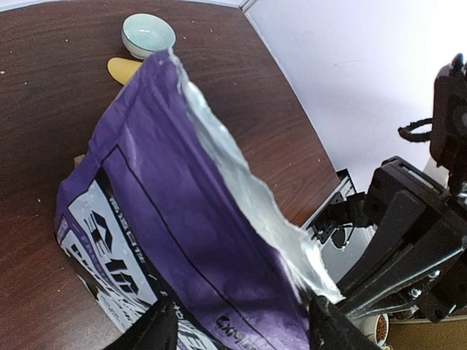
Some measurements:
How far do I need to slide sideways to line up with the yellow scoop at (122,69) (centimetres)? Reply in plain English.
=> The left/right gap between the gripper fingers and the yellow scoop at (122,69) measures 21.7cm to the left.
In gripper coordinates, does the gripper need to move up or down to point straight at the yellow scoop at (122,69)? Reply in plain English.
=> For pointing at the yellow scoop at (122,69), the required vertical shift in the tool frame is up.
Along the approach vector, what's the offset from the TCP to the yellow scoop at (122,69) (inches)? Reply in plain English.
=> Only counting the approach direction, the yellow scoop at (122,69) is forward of the fingertip plane by 14.3in.
